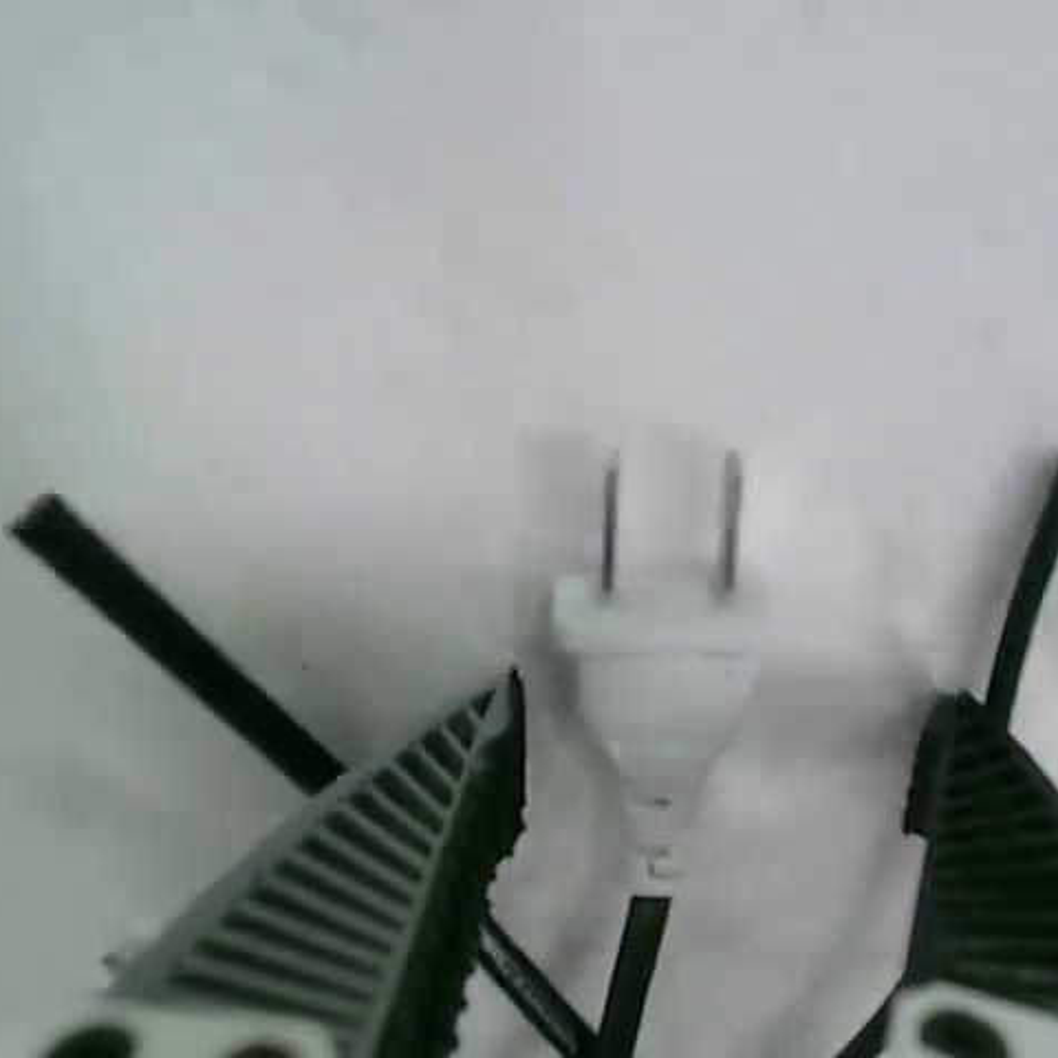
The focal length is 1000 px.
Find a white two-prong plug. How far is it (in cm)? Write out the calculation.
Pixel: (664, 640)
Edge pixels: (578, 684), (758, 660)
Span in the image = √((758 − 578)² + (684 − 660)²) = 182 px
Physical span ≈ 2.1 cm
Depth = focal length × physical span ÷ span in the image = 1000 × 2.1 ÷ 182 = 11.5 cm
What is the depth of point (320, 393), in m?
0.113
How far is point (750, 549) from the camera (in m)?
0.119
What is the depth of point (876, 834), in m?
0.136
